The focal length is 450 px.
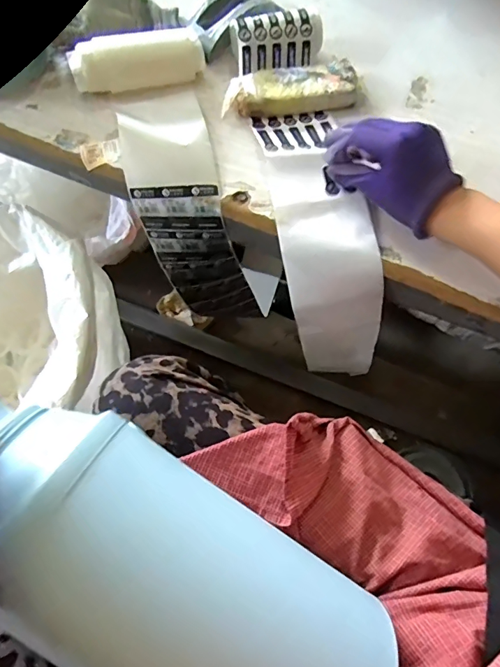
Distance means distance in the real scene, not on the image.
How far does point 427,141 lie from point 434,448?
2.019ft

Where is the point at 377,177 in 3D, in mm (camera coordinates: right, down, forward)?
(121, -148, 425)

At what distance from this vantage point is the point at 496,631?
1.109 feet

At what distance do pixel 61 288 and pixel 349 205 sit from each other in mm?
341

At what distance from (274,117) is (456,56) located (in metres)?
0.26

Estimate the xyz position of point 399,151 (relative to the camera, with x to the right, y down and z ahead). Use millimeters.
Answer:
(134, -162, 398)

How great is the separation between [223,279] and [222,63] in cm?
26.8

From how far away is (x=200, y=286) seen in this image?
61.6cm

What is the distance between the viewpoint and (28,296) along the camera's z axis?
65.2 cm

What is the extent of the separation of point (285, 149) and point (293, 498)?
353 millimetres

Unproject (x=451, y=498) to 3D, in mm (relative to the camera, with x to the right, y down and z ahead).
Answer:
(200, 164, 444)

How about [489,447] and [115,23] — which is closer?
[115,23]

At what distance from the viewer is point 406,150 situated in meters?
0.40

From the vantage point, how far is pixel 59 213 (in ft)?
3.38

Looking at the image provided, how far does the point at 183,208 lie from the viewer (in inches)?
19.24

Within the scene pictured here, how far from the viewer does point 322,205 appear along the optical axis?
0.47 meters

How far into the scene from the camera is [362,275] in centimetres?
46.0

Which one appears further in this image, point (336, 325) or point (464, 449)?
point (464, 449)

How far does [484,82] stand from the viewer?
54.6 centimetres

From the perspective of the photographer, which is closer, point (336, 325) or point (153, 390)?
point (153, 390)

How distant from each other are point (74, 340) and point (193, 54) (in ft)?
1.18

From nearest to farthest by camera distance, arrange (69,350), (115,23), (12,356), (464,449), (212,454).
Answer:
(212,454), (69,350), (115,23), (12,356), (464,449)

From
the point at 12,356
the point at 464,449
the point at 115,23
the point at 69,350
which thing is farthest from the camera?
the point at 464,449
